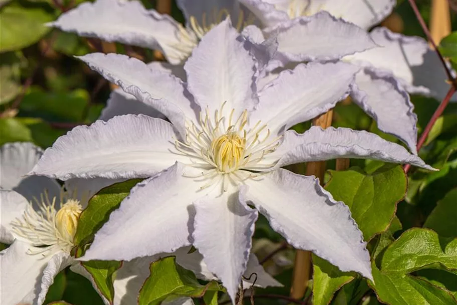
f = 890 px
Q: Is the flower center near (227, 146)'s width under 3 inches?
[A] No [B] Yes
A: [B]
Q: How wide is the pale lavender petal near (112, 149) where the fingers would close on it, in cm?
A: 2.2 centimeters
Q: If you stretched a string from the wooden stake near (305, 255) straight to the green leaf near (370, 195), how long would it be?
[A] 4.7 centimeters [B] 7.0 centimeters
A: [A]
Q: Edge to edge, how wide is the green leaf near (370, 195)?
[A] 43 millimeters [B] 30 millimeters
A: [B]
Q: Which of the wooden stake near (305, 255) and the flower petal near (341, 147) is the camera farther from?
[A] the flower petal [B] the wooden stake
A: [B]
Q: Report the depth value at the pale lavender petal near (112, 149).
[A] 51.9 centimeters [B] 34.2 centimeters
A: [B]
